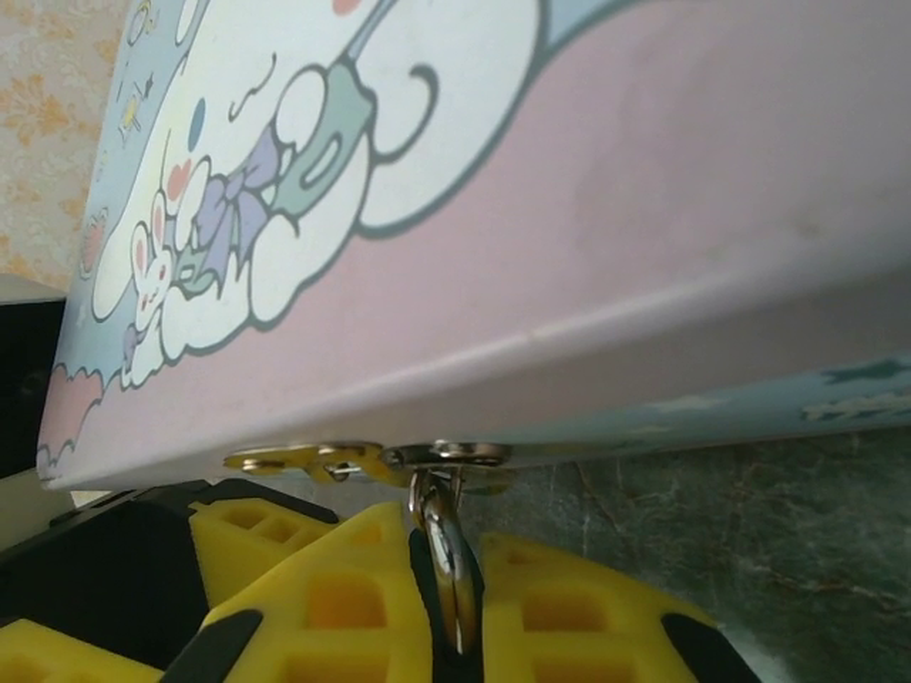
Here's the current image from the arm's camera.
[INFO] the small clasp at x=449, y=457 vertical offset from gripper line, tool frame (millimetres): 28 up
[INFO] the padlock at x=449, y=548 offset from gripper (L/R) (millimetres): 2 left
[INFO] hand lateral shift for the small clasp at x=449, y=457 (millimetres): 2 left
